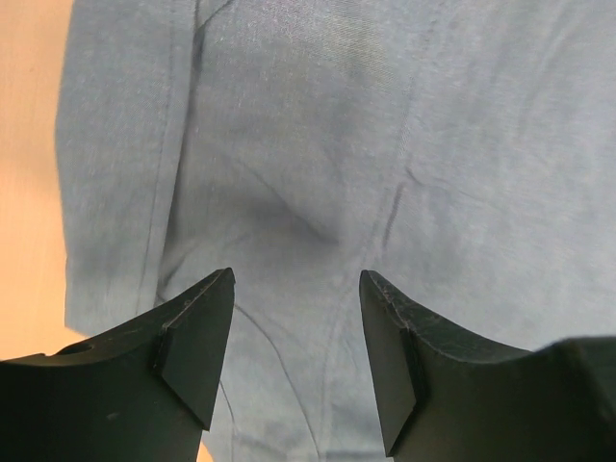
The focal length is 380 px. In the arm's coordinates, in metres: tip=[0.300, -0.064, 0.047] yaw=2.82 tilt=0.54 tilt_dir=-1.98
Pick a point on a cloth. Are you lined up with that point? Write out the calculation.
Cloth: pixel (300, 144)
Where the gripper would land: (294, 248)
Error right in the picture ≈ 0.003 m
Error up in the picture ≈ 0.047 m
Picture right, in the arm's axes = (cos(yaw), sin(yaw)) = (cos(2.82), sin(2.82)) = (-0.949, 0.316)
Picture up, in the arm's axes = (-sin(yaw), cos(yaw)) = (-0.316, -0.949)
Move = error right × picture right + error up × picture up = 0.003 × (-0.949, 0.316) + 0.047 × (-0.316, -0.949) = (-0.018, -0.044) m
New position = tip + move = (0.300, -0.064) + (-0.018, -0.044) = (0.282, -0.108) m
Length of the move = √((-0.018)² + (-0.044)²) = 0.048 m
Lined up (within 0.02 m)? 0.048 ≥ 0.02, so no
